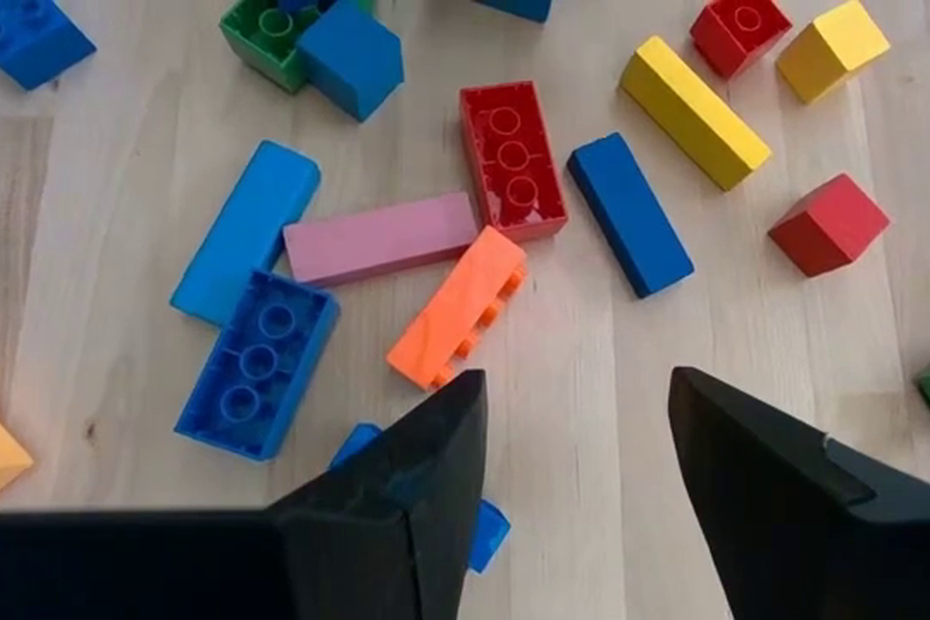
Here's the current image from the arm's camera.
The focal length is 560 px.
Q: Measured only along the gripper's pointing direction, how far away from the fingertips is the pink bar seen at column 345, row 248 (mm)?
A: 120 mm
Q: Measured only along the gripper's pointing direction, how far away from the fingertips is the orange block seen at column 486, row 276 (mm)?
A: 105 mm
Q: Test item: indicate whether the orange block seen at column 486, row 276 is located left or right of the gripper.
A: left
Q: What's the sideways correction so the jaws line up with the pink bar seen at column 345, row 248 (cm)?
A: left: 8.0 cm
